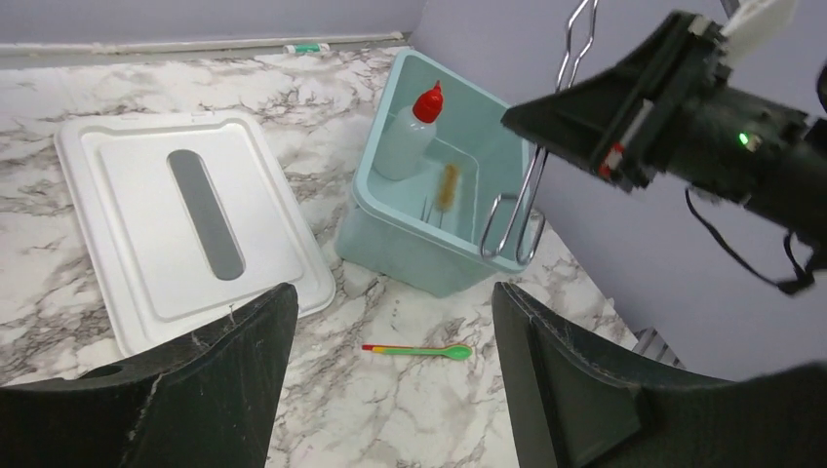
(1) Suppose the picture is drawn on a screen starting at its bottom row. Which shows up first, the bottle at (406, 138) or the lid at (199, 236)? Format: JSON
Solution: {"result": "the lid"}
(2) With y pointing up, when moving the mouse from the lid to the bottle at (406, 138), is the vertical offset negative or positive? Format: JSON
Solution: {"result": "positive"}
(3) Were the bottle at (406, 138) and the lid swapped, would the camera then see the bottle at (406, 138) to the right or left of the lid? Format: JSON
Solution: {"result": "left"}
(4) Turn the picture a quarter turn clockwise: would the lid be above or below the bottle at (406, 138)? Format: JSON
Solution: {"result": "above"}
